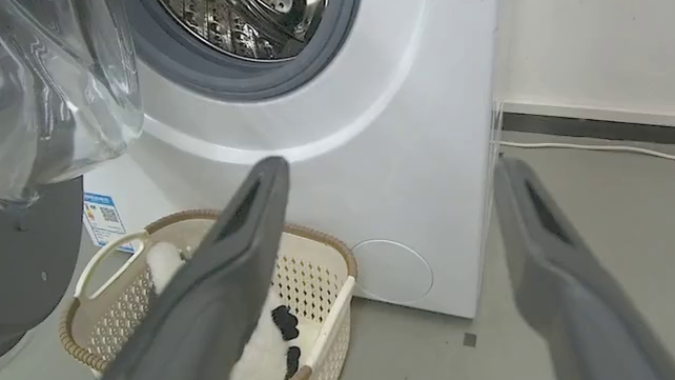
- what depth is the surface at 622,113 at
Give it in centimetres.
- Its depth is about 98.7 cm.
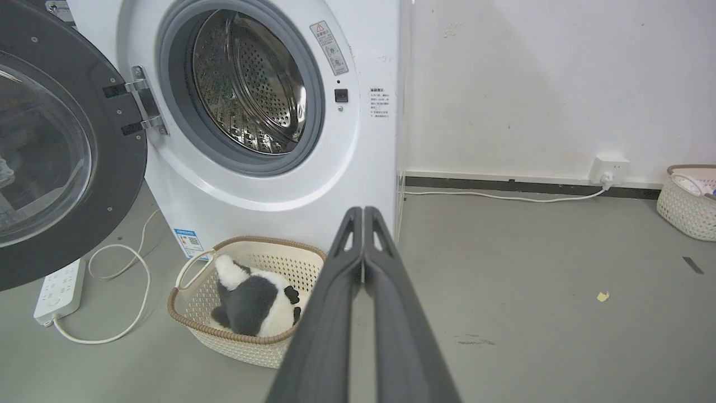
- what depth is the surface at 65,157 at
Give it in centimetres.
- Its depth is about 46.5 cm.
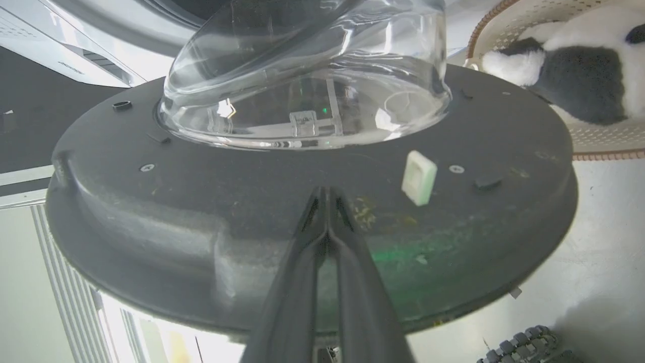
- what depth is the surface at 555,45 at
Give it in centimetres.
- Its depth is about 33.3 cm.
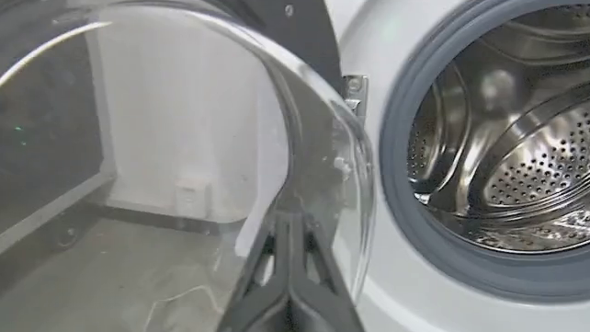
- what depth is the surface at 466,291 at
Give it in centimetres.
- Its depth is about 50.6 cm.
